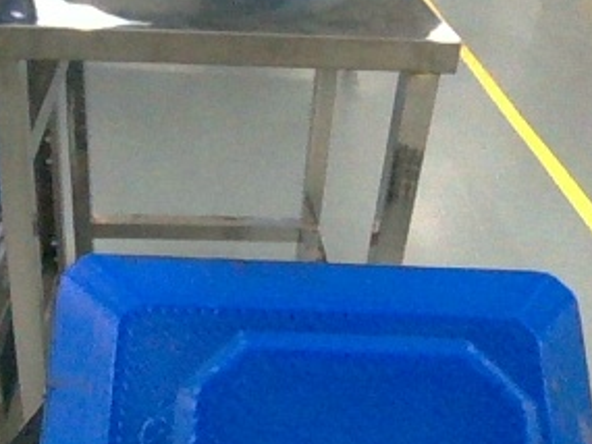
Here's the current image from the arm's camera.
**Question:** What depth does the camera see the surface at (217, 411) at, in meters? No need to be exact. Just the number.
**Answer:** 0.06

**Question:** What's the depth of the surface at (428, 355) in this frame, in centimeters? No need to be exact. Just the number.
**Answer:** 7

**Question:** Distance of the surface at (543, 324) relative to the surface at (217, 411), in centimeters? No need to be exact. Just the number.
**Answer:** 3

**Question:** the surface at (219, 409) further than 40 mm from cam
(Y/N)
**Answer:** Y.

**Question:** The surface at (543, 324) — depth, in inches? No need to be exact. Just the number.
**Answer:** 3

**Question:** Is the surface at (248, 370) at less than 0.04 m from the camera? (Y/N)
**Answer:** N.

